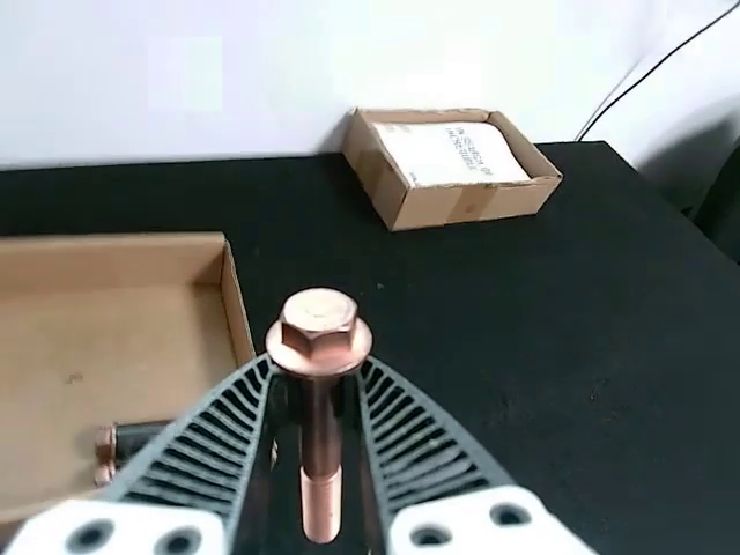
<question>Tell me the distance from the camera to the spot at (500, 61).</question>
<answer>0.582 meters</answer>
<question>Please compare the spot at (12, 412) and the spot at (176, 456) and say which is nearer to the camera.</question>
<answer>the spot at (176, 456)</answer>
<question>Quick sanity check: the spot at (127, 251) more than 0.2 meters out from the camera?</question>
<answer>yes</answer>
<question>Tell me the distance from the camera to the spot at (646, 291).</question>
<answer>0.550 meters</answer>
